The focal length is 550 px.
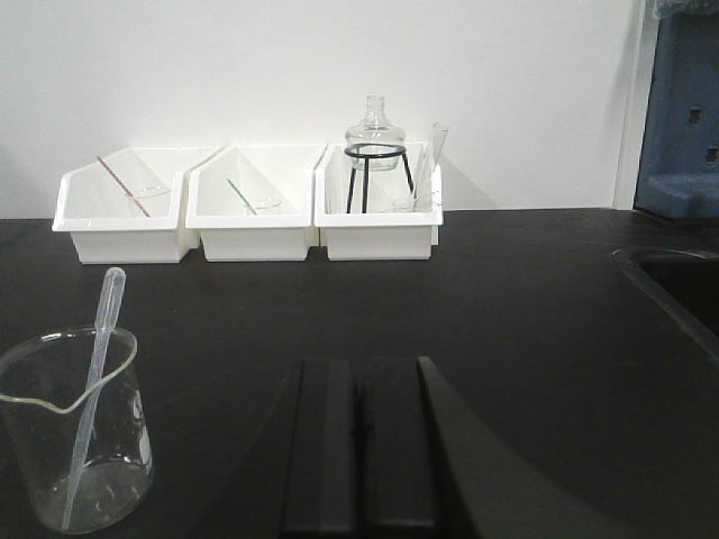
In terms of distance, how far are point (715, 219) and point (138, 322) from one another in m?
0.759

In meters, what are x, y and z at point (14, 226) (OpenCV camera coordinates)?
(-0.543, -0.041, 0.880)

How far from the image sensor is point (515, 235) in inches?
30.30

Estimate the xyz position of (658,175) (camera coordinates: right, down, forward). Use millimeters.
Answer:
(442, -113, 821)

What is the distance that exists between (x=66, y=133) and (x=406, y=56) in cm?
53.0

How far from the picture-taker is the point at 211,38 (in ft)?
2.628

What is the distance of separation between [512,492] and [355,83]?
798 millimetres

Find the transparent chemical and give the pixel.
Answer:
[75, 432]

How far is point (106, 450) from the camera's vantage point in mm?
314

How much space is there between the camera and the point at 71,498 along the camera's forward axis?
307 millimetres

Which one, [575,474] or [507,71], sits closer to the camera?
[575,474]

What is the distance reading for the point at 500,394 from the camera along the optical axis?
425 mm

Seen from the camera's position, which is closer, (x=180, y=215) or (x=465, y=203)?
(x=180, y=215)

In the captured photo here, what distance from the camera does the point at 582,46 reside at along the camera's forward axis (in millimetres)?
788

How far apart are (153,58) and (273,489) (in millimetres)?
854

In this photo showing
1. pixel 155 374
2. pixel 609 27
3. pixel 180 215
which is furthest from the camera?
pixel 609 27

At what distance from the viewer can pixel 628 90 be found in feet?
2.647

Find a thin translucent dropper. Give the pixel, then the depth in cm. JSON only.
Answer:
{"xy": [99, 357], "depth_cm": 33.4}

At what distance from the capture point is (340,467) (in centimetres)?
7.9
